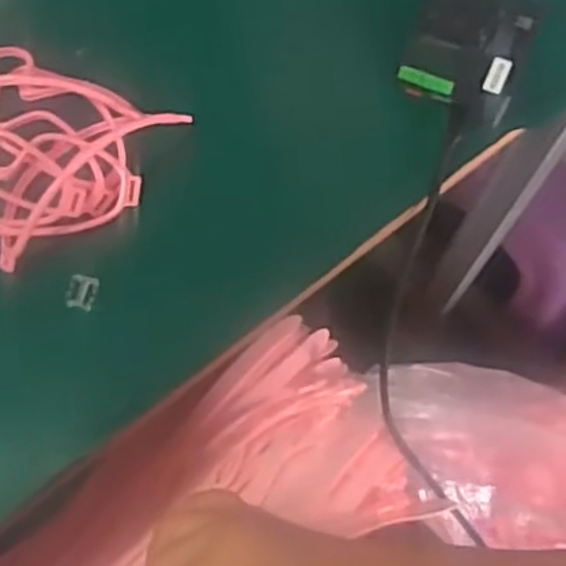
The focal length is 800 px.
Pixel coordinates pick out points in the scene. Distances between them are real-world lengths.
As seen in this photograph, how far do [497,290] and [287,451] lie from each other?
64.1 centimetres

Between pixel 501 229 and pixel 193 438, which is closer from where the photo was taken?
pixel 193 438

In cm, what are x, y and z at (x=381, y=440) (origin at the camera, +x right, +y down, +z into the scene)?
(7.0, 11.2, 58.2)

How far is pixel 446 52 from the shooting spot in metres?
0.494

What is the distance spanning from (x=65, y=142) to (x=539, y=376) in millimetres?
876

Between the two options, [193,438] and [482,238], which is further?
[482,238]

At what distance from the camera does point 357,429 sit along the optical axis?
0.576 m

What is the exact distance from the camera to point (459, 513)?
1.937 ft

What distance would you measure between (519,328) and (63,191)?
0.831 m

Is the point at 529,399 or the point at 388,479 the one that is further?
the point at 529,399

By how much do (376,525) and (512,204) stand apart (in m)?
0.427

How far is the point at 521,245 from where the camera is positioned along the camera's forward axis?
1059 mm

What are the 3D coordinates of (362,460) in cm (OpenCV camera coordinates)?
(5.4, 12.3, 56.4)

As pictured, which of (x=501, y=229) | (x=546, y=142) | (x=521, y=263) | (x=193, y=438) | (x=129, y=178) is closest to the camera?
(x=129, y=178)

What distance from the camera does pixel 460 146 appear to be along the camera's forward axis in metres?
0.496

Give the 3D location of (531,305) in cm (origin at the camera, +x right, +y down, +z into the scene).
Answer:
(33.3, 3.0, 111.1)

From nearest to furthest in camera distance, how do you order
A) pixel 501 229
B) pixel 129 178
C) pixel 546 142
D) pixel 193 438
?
pixel 129 178
pixel 193 438
pixel 546 142
pixel 501 229

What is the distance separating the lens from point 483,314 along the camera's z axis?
1140 mm

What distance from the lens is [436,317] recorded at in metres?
1.154

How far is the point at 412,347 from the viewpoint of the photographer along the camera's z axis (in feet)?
3.809

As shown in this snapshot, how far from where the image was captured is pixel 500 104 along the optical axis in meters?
0.497

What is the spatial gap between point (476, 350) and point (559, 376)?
115 mm

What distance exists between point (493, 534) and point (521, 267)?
1.119ft
